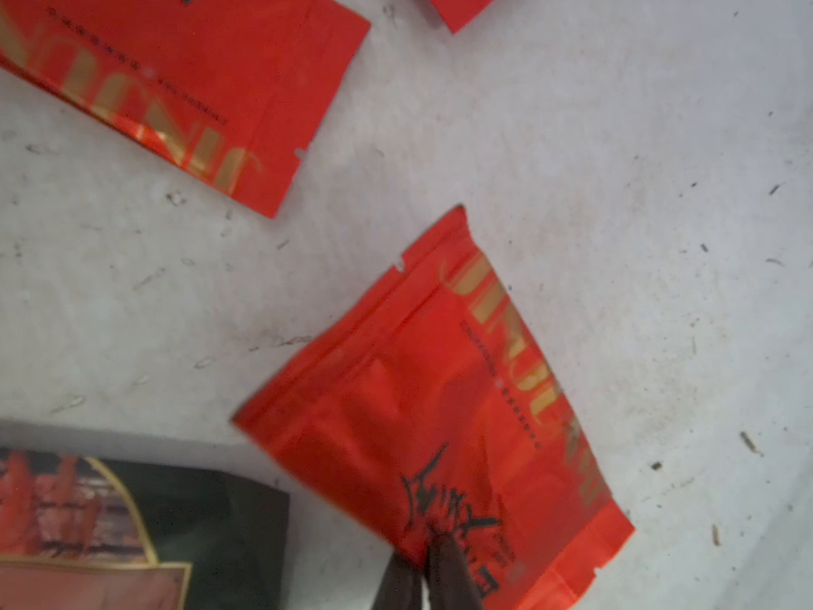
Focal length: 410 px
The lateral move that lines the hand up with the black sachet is 4.8 centimetres left.
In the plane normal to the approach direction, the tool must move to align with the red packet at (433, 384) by 0.2 centimetres right and 3.0 centimetres up.
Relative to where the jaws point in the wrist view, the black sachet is 0.3 centimetres up.
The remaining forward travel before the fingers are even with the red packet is 2.7 centimetres.
